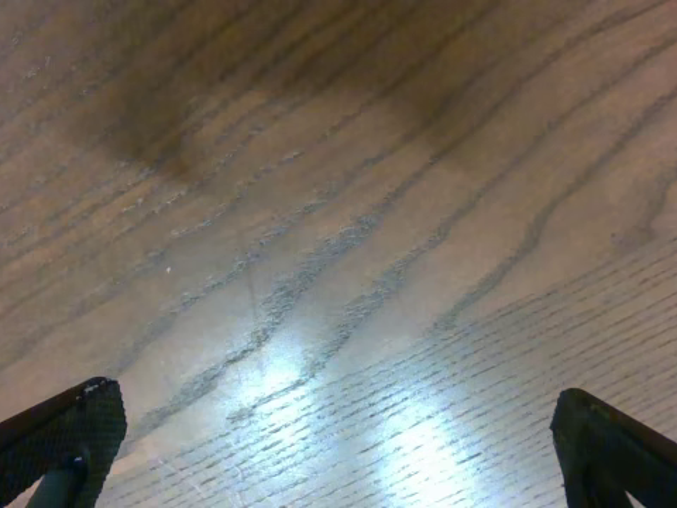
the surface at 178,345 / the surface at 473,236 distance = 10.6 cm
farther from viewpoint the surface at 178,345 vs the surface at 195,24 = The surface at 178,345
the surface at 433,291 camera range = 15.3 cm
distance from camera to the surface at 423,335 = 15.8 cm
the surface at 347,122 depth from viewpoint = 13.8 cm
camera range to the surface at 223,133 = 13.8 cm
